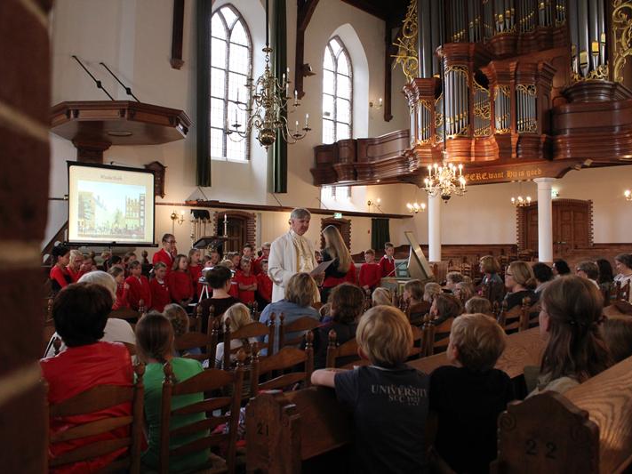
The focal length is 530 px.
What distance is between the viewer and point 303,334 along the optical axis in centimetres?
381

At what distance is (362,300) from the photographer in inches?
140

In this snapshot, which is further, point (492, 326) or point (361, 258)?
point (361, 258)

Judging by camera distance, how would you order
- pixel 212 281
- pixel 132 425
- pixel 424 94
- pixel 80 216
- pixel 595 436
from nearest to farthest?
pixel 595 436 < pixel 132 425 < pixel 212 281 < pixel 80 216 < pixel 424 94

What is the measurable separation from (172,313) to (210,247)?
6.44 m

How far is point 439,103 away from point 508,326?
9830 millimetres

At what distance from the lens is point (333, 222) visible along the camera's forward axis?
59.1ft

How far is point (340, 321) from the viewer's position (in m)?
3.52

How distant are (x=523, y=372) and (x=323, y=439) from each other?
142 centimetres

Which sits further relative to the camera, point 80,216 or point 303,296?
point 80,216

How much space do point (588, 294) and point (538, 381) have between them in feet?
1.56

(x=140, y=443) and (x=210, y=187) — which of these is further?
(x=210, y=187)

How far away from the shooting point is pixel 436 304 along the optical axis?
4218 mm

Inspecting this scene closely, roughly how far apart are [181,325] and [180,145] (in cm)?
1103

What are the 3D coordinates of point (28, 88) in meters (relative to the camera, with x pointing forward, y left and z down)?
(0.39, 0.21, -0.11)

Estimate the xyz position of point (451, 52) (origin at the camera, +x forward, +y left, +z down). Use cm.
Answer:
(1269, -322, -441)

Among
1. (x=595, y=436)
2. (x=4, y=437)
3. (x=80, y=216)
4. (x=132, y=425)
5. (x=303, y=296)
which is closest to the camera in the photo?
(x=4, y=437)

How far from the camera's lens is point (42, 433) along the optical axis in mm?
405

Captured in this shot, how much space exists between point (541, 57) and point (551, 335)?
44.0 ft

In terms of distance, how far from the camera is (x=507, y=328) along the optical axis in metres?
4.45

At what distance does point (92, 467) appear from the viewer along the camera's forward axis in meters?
2.08

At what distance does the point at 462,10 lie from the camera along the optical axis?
15024 millimetres

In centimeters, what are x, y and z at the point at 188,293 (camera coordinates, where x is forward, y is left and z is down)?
(786, 186, 83)
